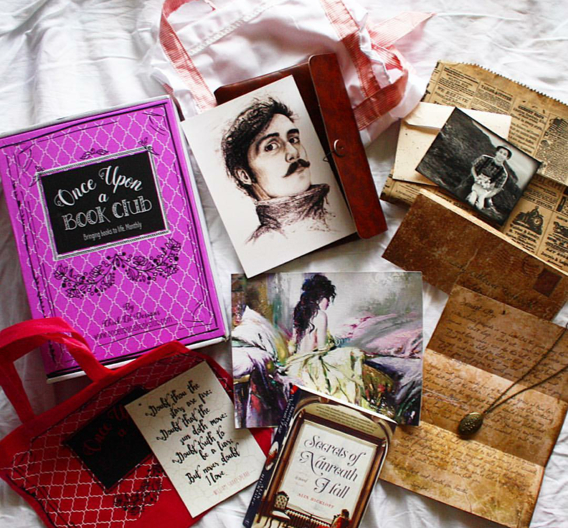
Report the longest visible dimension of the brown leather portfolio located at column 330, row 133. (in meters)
Approximately 0.248 meters

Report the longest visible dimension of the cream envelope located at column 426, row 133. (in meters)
Approximately 0.165 meters

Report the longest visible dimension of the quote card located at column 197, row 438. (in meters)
Approximately 0.173 meters

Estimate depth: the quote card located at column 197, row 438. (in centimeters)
Approximately 113.1 centimeters

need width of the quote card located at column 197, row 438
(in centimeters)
Approximately 11.4 centimeters

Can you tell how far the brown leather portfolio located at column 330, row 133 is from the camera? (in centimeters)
Approximately 111.9 centimeters

